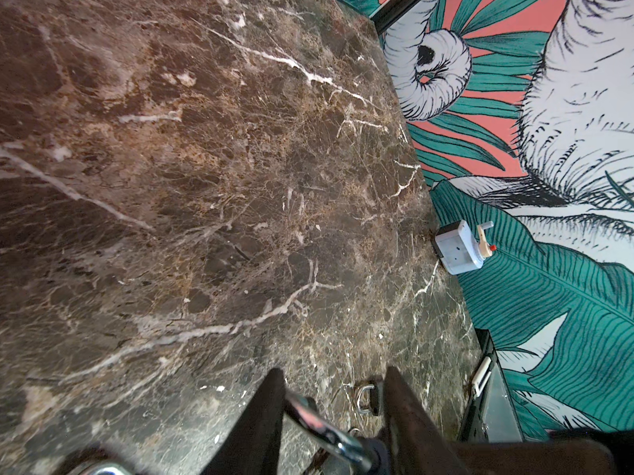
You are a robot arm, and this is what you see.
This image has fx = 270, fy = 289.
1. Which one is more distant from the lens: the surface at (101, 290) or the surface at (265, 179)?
The surface at (265, 179)
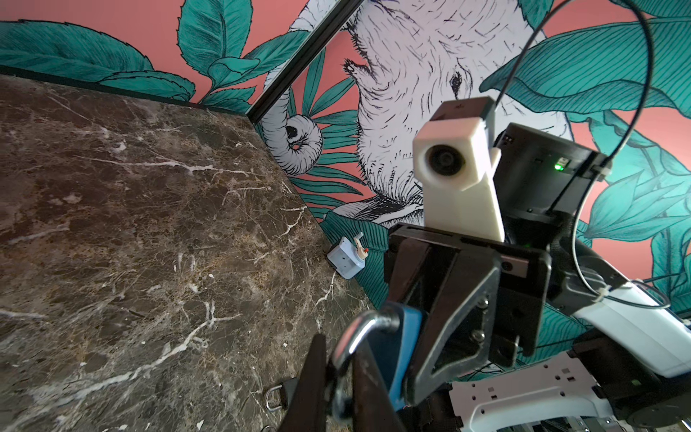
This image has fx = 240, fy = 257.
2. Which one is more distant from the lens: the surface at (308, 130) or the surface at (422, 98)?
The surface at (308, 130)
